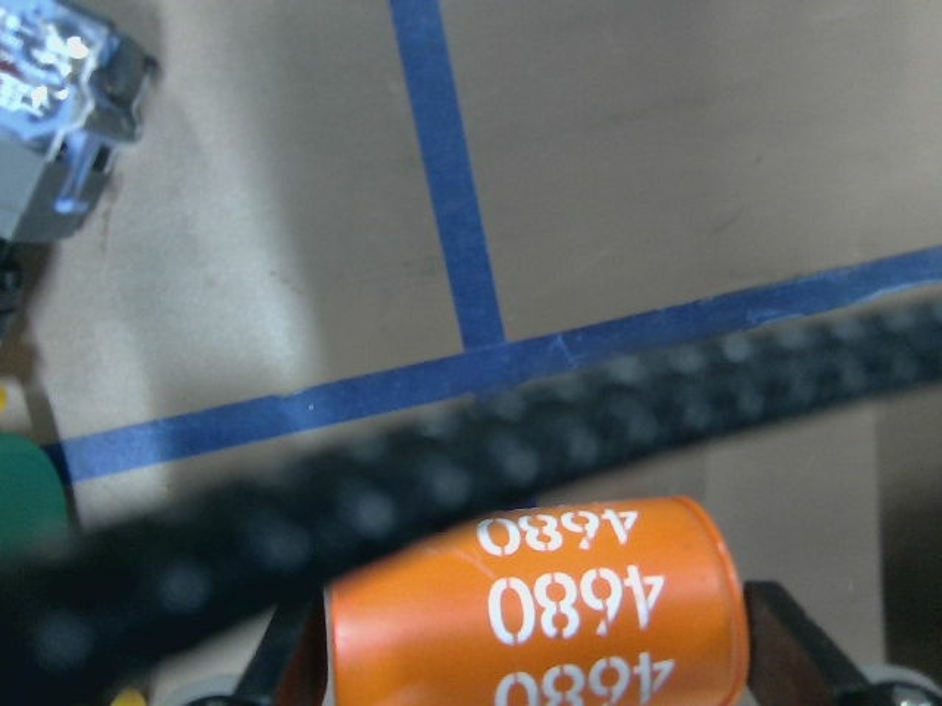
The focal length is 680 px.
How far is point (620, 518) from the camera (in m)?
0.14
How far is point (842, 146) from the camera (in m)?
0.16
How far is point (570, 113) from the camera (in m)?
0.15
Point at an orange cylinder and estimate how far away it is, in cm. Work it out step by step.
Position in the image: (610, 602)
Endpoints: (330, 602), (742, 602)
Size in pixels = 742 - 330 = 412 px
Real size ≈ 7.7 cm
Distance from the camera = focal length × real size / size in pixels = 680 × 7.7 / 412 = 12.7 cm
